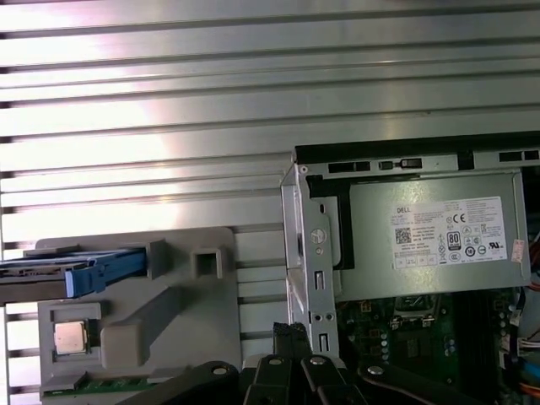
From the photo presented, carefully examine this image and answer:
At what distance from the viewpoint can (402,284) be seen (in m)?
0.218

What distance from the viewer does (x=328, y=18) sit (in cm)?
38.2

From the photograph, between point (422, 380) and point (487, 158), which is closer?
point (422, 380)

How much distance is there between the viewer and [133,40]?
1.234ft

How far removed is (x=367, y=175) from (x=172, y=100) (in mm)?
259

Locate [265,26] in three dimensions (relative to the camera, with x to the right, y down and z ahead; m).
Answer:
(-0.005, -0.206, 0.380)

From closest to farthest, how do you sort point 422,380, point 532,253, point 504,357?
point 422,380 < point 532,253 < point 504,357

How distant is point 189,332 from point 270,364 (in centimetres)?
28.2

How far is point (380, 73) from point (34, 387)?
523 mm

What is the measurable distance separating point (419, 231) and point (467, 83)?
264mm

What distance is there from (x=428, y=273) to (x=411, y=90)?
0.249 m

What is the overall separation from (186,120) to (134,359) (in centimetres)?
25.1

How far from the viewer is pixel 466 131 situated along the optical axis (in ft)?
1.255

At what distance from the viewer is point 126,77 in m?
0.376

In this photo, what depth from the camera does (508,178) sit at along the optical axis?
0.221 metres

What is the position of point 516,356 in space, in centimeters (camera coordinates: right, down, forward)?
(24.6, 15.0, 32.9)

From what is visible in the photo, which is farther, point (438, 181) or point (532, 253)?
point (532, 253)

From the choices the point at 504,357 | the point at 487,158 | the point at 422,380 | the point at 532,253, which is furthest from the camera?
the point at 504,357

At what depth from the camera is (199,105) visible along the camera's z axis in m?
0.376

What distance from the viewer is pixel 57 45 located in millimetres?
375

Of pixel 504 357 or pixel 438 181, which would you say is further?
pixel 504 357

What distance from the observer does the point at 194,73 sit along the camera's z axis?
0.377 meters

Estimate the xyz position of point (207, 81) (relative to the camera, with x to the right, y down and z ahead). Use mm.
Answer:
(-71, -141, 377)
